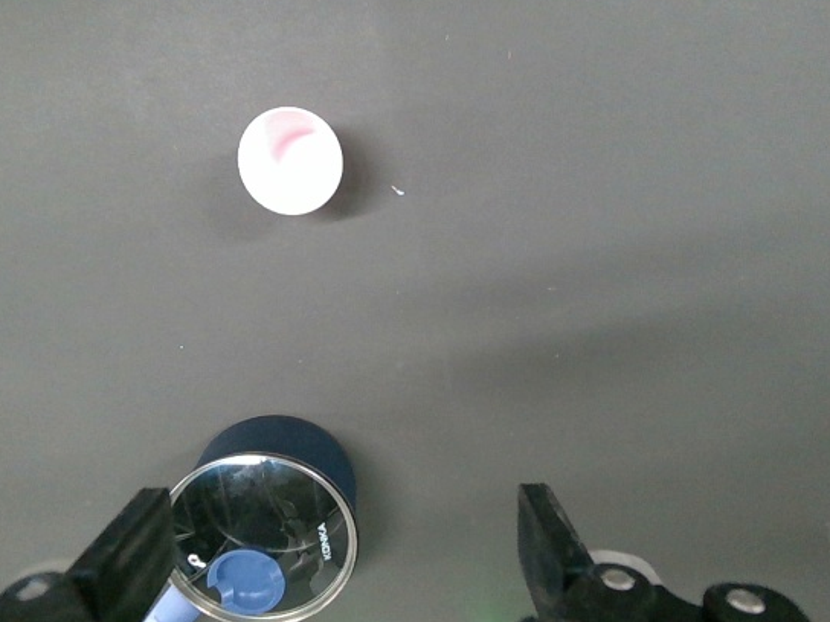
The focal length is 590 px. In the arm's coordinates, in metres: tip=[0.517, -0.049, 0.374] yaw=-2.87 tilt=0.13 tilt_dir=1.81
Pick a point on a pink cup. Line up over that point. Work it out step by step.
Pink cup: at (290, 160)
Going straight down, the gripper lands at: (375, 279)
Offset right in the picture ≈ -0.069 m
Offset up in the picture ≈ 0.105 m
Picture right, in the arm's axes = (cos(yaw), sin(yaw)) = (cos(-2.87), sin(-2.87)) = (-0.963, -0.268)
Picture up, in the arm's axes = (-sin(yaw), cos(yaw)) = (0.268, -0.963)
Move = offset right × picture right + offset up × picture up = -0.069 × (-0.963, -0.268) + 0.105 × (0.268, -0.963) = (0.095, -0.083) m
New position = tip + move = (0.517, -0.049) + (0.095, -0.083) = (0.612, -0.132) m
Length of the move = √(0.095² + (-0.083)²) = 0.126 m
Lined up before moving (within 0.02 m)? 0.126 ≥ 0.02, so no
